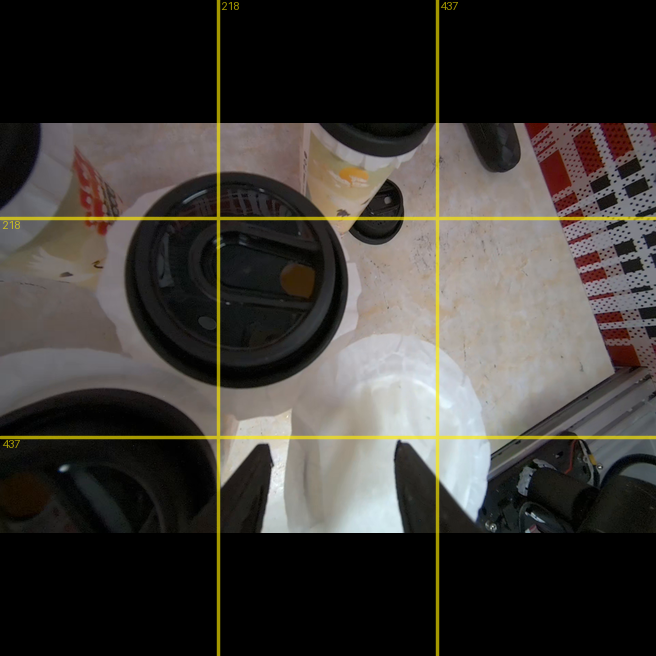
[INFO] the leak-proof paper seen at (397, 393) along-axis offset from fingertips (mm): 25
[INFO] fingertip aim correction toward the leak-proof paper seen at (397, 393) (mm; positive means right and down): [33, -9]
